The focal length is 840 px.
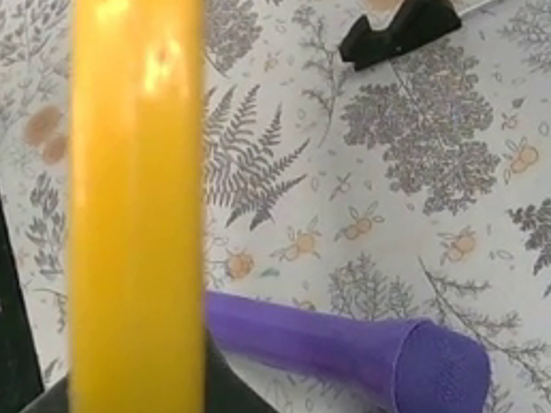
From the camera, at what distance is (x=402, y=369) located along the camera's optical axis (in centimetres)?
38.7

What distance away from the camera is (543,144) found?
0.471 meters

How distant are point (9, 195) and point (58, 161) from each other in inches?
2.05

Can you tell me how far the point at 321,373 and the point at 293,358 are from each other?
17 millimetres

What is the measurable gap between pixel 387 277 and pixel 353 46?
15.9 centimetres

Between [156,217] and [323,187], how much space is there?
1.537 ft

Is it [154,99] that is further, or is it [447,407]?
[447,407]

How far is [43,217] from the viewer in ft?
2.066

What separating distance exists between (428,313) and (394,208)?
7.0cm

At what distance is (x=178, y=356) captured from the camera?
57 mm

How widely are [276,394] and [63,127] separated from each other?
32.4cm

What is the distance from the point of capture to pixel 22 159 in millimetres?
680

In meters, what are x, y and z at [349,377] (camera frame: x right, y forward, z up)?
(0.034, 0.411, -0.082)

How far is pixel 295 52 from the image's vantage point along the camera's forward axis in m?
0.598

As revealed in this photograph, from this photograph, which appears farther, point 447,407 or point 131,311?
point 447,407

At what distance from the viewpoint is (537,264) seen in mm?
437

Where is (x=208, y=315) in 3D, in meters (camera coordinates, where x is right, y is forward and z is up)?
(-0.038, 0.471, -0.061)

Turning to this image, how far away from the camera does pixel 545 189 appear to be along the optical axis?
45.7cm

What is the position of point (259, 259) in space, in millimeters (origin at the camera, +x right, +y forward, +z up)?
(-11, 517, -33)

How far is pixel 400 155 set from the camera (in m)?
0.510
